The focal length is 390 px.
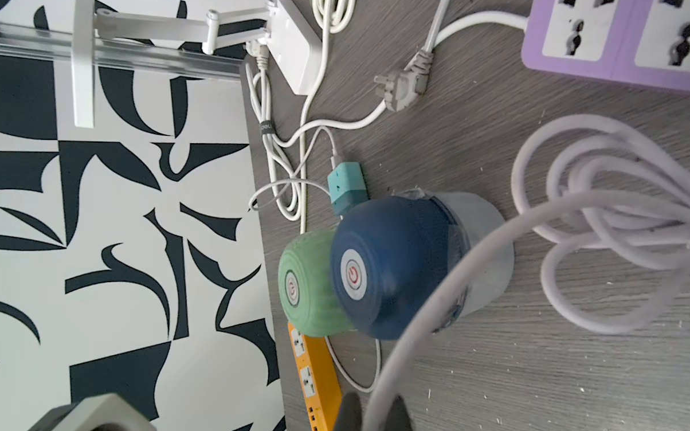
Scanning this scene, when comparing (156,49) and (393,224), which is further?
(156,49)

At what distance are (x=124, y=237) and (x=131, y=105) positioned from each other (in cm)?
21.6

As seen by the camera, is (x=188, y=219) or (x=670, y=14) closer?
(x=670, y=14)

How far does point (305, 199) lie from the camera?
1.829ft

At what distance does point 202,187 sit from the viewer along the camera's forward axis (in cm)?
75.0

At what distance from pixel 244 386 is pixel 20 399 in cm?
30.8

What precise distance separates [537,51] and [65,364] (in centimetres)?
73.6

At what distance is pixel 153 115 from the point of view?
0.729 m

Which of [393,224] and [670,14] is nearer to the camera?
[670,14]

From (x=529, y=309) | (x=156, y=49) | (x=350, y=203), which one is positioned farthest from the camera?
(x=156, y=49)

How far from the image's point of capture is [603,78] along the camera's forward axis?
0.588 ft

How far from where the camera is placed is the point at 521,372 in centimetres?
27.5

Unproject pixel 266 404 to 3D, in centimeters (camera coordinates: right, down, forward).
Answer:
(-13.9, 32.4, 75.3)

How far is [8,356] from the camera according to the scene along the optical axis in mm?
606

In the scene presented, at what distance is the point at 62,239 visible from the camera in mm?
650

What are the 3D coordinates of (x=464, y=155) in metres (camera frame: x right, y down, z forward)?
(0.098, -0.046, 0.302)

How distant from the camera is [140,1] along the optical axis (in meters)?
0.607

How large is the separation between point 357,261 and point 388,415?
0.154m

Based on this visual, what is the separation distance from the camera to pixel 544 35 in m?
0.202

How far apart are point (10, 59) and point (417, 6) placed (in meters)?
0.659

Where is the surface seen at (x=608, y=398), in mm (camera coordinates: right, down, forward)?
(159, 103, 222)

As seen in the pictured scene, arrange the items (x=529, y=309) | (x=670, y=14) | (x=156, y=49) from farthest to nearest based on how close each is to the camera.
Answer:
(x=156, y=49)
(x=529, y=309)
(x=670, y=14)

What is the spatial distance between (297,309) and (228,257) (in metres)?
0.460
